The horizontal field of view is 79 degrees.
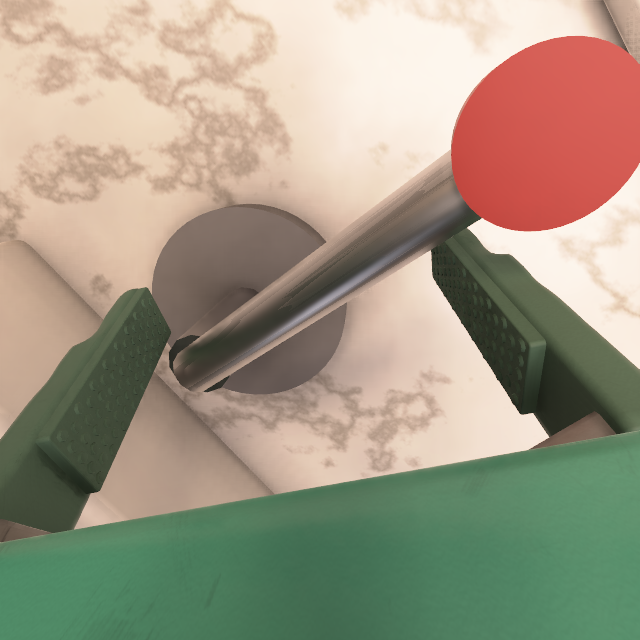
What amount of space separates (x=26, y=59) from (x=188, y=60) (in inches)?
3.44

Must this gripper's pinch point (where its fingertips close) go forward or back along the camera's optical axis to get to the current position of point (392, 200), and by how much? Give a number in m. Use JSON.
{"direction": "back", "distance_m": 0.051}

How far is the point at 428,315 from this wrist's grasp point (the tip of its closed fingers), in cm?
10.9

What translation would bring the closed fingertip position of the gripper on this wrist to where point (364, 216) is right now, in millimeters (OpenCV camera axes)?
(22, -13, -44)

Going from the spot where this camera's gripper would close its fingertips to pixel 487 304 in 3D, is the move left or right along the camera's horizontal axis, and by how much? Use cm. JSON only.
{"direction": "right", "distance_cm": 5.2}

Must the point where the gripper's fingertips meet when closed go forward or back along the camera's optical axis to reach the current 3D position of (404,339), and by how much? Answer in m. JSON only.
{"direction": "forward", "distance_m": 0.086}

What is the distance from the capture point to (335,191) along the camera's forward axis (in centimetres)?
20.5

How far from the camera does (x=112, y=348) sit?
11.5 centimetres

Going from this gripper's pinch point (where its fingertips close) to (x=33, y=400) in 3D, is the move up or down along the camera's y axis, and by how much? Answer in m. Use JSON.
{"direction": "down", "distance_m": 0.035}

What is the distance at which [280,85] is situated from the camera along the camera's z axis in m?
0.190

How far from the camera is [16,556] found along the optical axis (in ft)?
0.159

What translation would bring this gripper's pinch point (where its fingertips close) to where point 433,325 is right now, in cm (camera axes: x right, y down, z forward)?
(7.7, 1.8, 8.1)

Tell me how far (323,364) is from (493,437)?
125mm

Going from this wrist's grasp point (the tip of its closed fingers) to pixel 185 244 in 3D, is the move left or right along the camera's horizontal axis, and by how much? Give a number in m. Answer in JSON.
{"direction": "left", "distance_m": 0.061}

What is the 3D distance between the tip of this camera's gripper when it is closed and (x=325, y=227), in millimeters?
78

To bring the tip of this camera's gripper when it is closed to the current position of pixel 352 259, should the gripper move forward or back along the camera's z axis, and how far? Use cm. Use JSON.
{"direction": "back", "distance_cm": 4.5}

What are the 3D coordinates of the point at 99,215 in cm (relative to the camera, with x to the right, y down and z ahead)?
(-12.9, -6.1, 22.5)

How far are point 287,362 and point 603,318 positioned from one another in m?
0.178

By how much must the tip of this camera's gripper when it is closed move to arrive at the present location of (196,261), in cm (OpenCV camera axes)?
(-5.6, -1.7, 6.2)

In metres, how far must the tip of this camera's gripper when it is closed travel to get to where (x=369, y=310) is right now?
0.092
